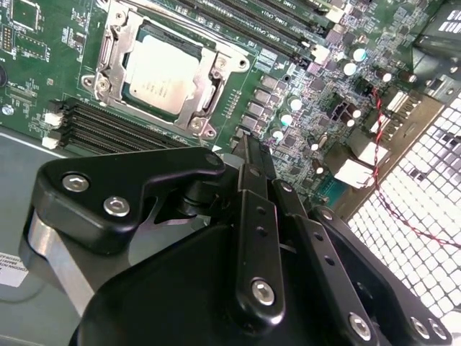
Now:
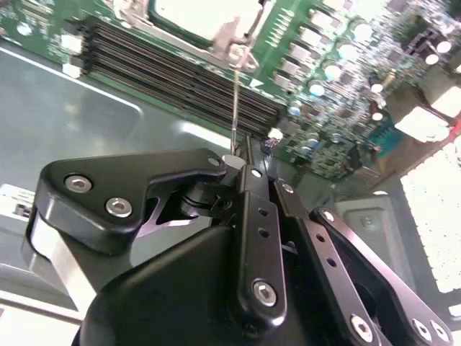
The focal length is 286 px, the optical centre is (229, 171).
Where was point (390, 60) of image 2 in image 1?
[321, 125]
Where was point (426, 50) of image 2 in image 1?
[344, 116]
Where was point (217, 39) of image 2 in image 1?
[180, 113]
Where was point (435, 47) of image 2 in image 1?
[351, 114]
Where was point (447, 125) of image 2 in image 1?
[372, 173]
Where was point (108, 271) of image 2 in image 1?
on the gripper
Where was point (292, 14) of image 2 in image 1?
[240, 92]
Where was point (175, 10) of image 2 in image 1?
[145, 92]
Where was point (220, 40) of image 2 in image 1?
[183, 113]
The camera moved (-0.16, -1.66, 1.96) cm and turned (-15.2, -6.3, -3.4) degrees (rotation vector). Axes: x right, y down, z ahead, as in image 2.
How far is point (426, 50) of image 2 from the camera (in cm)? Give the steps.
Same point in image 1: (344, 116)
Lens distortion: small
Without the rotation = (344, 116) rotated by (15.2, 6.3, 3.4) degrees = (402, 34)
Shift in x = 402 - 426 = -24 px
Pixels from centre = 402 - 229 = 173 px
Depth = (focal length * move right - pixels from centre * move ahead) / shift = (286 * (-0.16) - 173 * 1.96) / (-24) = (-45.76 - 339.08) / (-24) = -384.84 / (-24) = 16.0 cm
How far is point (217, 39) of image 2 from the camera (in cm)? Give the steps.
Same point in image 1: (180, 113)
Lens distortion: small
Without the rotation = (180, 113) rotated by (15.2, 6.3, 3.4) degrees = (215, 27)
Shift in y = 27 - 39 = -12 px
Pixels from centre = 27 - 171 = -144 px
Depth = (focal length * move down - pixels from centre * move ahead) / shift = (286 * (-1.66) - (-144) * 1.96) / (-12) = (-474.76 - (-282.24)) / (-12) = -192.52 / (-12) = 16.0 cm
